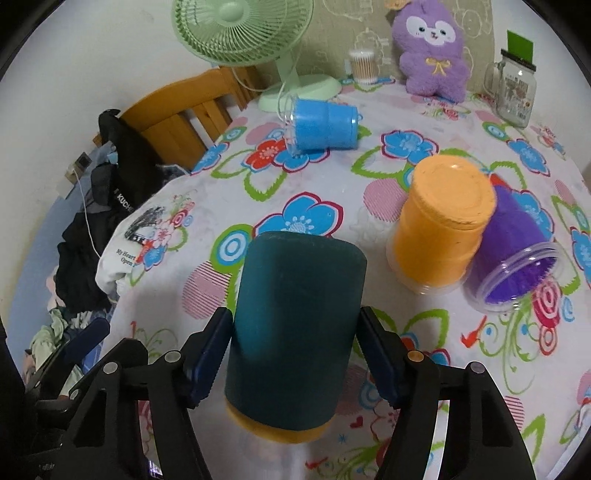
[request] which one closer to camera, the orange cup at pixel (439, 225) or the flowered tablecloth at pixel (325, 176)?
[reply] The orange cup.
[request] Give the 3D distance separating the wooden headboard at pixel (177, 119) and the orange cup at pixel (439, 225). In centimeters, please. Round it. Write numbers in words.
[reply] Seventy-nine centimetres.
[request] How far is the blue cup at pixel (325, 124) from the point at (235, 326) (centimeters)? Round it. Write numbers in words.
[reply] Twenty-two centimetres.
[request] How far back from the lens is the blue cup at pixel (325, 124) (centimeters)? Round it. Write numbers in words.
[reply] Twenty-two centimetres.
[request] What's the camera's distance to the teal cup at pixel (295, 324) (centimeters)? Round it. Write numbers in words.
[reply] Nine centimetres.
